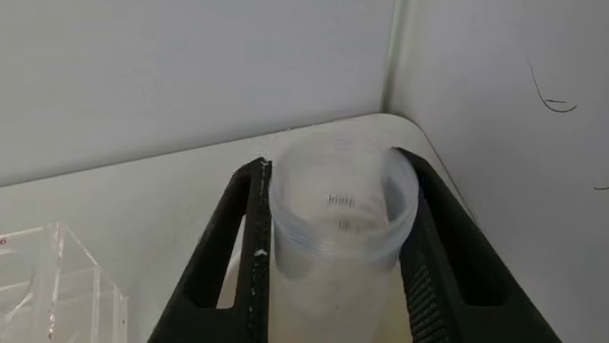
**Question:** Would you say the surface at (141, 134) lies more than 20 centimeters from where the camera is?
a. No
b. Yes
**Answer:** b.

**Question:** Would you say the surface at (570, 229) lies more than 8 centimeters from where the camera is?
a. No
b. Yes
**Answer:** b.

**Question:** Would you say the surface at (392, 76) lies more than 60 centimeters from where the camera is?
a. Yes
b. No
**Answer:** b.

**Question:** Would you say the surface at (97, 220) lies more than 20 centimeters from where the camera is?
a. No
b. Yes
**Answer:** b.

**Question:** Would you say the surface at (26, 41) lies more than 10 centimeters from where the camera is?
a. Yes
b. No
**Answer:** a.

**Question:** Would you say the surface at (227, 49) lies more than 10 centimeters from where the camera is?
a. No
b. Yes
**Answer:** b.

